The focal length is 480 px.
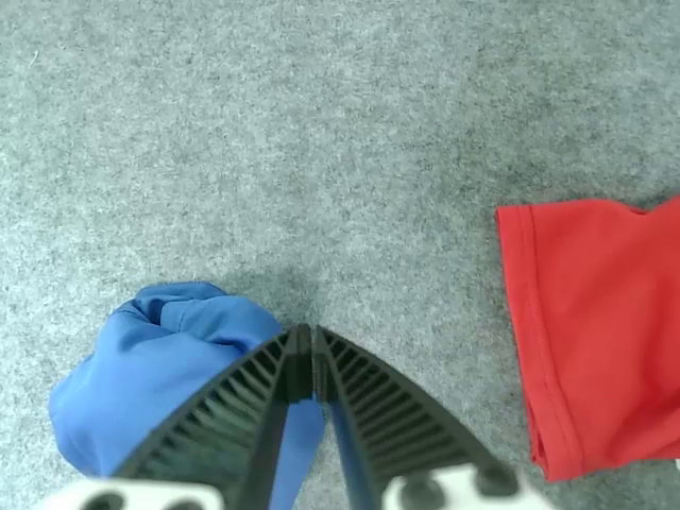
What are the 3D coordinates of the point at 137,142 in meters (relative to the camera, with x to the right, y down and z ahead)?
(-0.131, -0.074, 0.315)

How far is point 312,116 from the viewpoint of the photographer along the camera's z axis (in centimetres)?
30.1

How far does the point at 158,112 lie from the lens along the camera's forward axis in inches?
12.40

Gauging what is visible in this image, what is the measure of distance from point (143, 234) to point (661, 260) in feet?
0.990

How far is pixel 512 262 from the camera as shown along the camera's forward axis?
10.45 inches

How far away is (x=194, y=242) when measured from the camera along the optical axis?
0.304m

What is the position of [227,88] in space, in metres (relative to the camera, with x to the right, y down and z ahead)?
(-0.071, -0.108, 0.310)

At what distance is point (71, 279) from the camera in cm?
31.3

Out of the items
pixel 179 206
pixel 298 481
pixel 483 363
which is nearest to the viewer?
pixel 298 481

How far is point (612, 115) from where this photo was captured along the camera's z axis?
27.9cm

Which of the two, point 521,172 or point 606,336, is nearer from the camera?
point 606,336

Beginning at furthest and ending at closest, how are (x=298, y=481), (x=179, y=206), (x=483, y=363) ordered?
(x=179, y=206), (x=483, y=363), (x=298, y=481)

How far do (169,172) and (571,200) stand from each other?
0.246 metres

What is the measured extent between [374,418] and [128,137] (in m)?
0.287

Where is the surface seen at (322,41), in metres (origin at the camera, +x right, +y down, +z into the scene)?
(-0.010, -0.136, 0.305)

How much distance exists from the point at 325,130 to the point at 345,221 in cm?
5.9

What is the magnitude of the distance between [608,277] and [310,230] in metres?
0.168

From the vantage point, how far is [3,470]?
12.11 inches

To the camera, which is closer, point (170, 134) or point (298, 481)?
point (298, 481)

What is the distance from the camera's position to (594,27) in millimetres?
284

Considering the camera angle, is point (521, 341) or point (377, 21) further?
point (377, 21)

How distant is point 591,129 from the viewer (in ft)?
0.917

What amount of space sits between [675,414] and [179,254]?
0.963 ft
